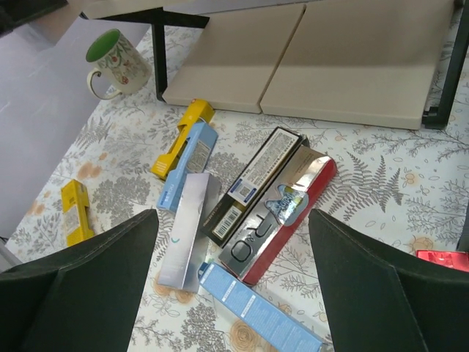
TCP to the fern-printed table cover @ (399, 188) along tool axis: 5.2 inches.
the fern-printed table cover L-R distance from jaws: Right 7.9 inches.
